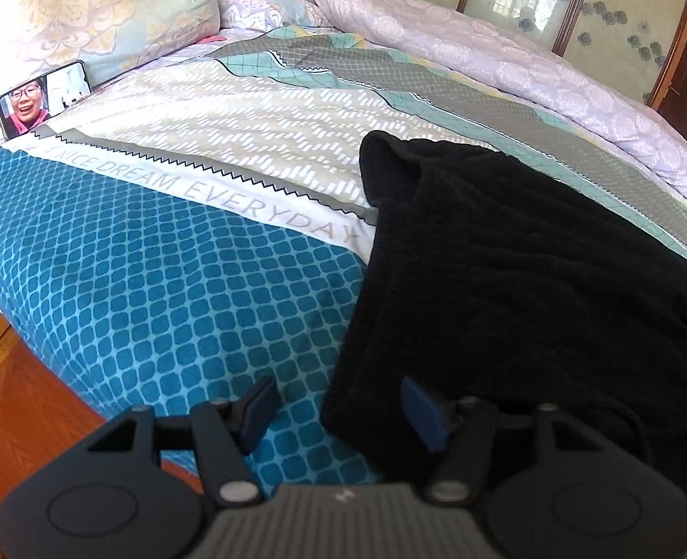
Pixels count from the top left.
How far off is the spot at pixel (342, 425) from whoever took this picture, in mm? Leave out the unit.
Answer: 144
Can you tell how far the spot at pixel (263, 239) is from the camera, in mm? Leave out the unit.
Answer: 224
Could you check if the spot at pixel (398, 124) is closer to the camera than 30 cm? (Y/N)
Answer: N
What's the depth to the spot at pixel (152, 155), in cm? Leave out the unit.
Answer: 27.9
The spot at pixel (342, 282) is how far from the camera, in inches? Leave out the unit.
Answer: 8.3
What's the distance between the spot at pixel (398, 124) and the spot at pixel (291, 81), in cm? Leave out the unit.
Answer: 18.6
